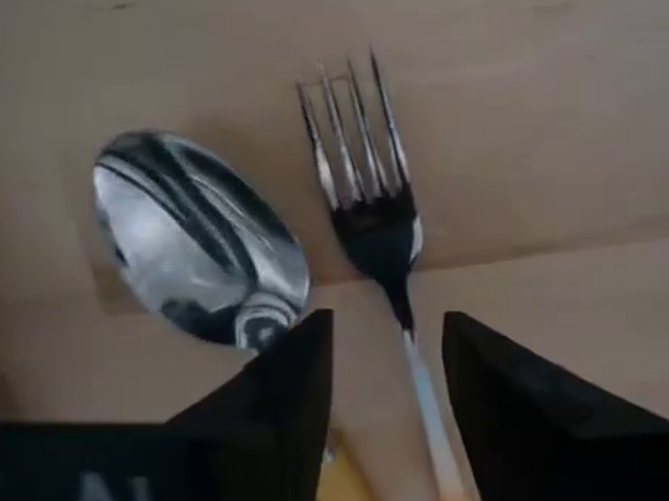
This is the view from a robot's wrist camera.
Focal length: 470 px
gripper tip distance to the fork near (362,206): 3.2 cm
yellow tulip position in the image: not in the image
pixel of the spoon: (197,257)
